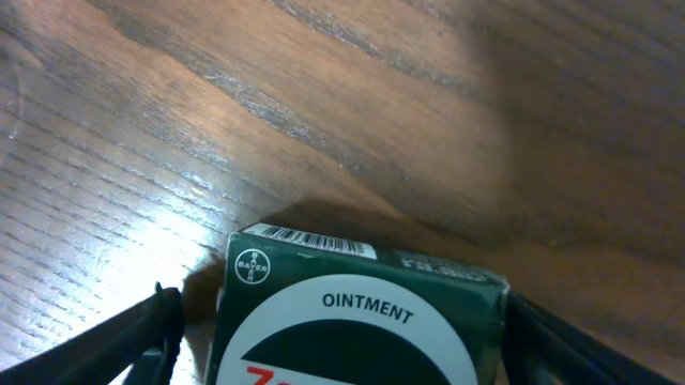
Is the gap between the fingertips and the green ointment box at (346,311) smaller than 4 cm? yes
